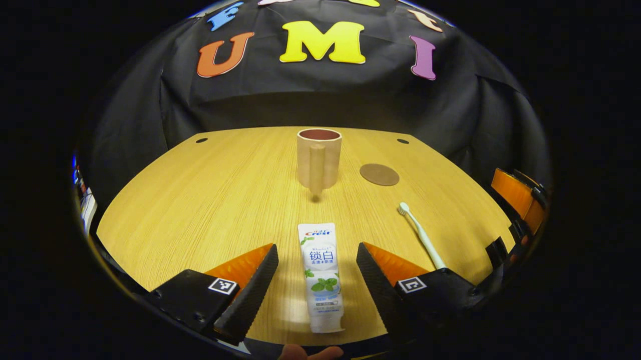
<question>width of the beige cup at [321, 153]?
(1) 59 cm
(2) 28 cm
(3) 7 cm
(4) 14 cm</question>
<answer>(3)</answer>
<question>From this vantage point, how far off is the beige cup at [321, 153]?
(1) 10 cm
(2) 20 cm</question>
<answer>(2)</answer>
<question>distance from the beige cup at [321, 153] to the round coaster at [377, 173]?
(1) 5 cm
(2) 3 cm
(3) 9 cm
(4) 17 cm</question>
<answer>(4)</answer>
